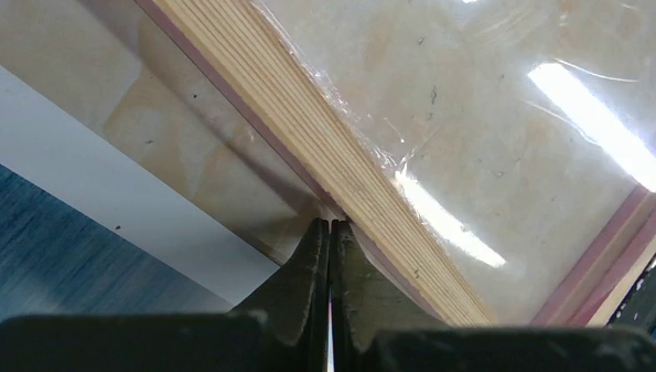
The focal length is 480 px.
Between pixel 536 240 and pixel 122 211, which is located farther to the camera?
pixel 536 240

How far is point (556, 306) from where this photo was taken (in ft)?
0.821

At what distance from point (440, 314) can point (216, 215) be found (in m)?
0.092

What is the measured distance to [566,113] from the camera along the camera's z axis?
0.205 meters

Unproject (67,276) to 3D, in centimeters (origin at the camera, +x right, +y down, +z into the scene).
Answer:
(-6.4, 2.2, 11.7)

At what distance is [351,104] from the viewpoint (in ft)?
0.478

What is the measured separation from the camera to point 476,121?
178mm

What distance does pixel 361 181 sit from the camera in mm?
141

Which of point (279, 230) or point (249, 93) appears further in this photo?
point (279, 230)

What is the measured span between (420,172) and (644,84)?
0.473 feet

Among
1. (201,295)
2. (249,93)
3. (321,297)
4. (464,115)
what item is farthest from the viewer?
(464,115)

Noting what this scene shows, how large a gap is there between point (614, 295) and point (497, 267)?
0.089 m

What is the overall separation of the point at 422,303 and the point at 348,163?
0.065m

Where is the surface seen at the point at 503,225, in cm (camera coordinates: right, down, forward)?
(7.7, 1.7, 20.8)

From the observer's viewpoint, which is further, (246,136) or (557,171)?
(557,171)

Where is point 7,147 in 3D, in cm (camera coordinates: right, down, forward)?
(-6.8, -0.8, 10.1)

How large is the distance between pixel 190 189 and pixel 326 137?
0.129ft

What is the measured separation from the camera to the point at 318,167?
131mm

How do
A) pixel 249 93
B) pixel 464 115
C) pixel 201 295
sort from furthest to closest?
1. pixel 464 115
2. pixel 201 295
3. pixel 249 93

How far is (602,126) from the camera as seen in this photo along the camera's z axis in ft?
0.733

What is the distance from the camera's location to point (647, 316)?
0.322m

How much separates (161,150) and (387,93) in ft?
0.235

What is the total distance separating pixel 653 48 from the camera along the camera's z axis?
0.223m
